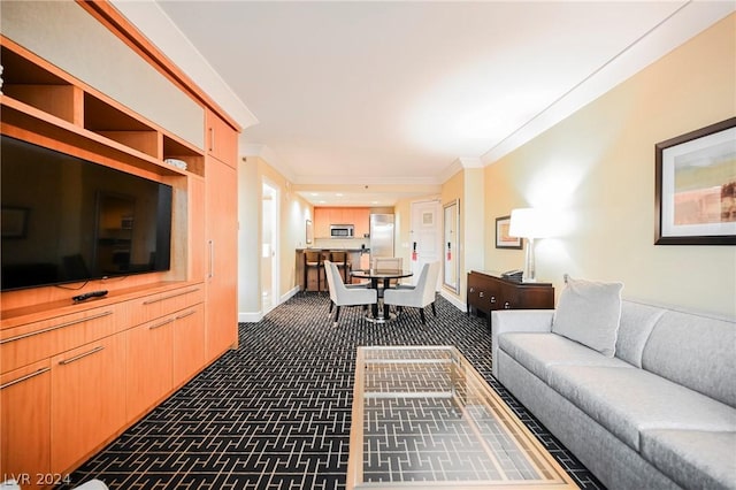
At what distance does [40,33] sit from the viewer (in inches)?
54.1

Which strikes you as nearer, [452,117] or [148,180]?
[148,180]

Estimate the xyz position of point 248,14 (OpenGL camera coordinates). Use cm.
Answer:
(-69, 134, -186)

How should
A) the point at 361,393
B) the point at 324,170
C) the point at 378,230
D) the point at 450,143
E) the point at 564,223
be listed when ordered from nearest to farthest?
the point at 361,393, the point at 564,223, the point at 450,143, the point at 324,170, the point at 378,230

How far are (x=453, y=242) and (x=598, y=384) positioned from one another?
14.9 ft

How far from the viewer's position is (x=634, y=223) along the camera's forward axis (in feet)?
7.47

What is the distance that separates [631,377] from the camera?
5.32ft

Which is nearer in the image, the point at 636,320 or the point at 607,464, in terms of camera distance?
the point at 607,464

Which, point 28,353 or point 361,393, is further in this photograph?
point 361,393

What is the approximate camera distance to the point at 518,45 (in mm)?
2129

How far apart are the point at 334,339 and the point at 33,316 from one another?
2678 mm

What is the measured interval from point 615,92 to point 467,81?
3.62 ft

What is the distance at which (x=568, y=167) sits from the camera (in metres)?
3.00

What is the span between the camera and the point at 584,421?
153cm

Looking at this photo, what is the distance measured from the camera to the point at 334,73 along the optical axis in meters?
2.49

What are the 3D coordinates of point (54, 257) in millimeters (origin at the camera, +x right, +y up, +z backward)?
(-1504, -58, -1530)

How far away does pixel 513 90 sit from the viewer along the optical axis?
2.75 meters

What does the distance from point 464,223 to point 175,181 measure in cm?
404

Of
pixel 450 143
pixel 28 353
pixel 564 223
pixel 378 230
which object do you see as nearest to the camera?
pixel 28 353

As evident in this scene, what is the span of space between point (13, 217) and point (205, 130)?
5.37ft

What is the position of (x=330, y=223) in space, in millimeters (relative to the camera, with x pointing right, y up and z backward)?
(-1108, 631, -9453)

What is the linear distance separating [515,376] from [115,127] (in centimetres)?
317

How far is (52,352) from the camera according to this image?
137 cm
